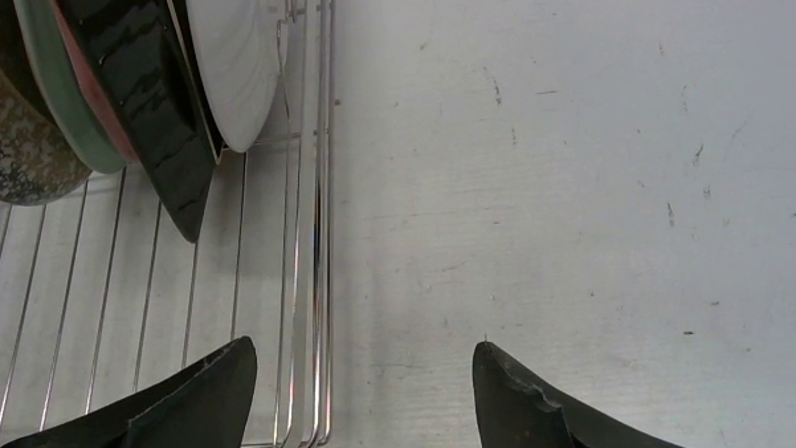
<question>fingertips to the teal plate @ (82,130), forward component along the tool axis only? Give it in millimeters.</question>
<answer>approximately 146 mm</answer>
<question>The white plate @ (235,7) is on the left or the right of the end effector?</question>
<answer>left</answer>
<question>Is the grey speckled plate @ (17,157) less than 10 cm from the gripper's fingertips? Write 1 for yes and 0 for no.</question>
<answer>0</answer>
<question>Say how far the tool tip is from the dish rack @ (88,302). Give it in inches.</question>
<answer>approximately 11.2 in</answer>
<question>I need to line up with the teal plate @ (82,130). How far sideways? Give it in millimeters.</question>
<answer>left: 147 mm</answer>
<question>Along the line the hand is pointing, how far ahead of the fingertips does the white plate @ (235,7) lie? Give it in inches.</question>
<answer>approximately 6.4 in</answer>
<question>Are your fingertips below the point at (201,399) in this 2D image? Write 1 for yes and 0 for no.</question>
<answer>0</answer>
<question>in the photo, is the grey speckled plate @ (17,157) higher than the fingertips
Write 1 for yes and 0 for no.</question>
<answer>1</answer>
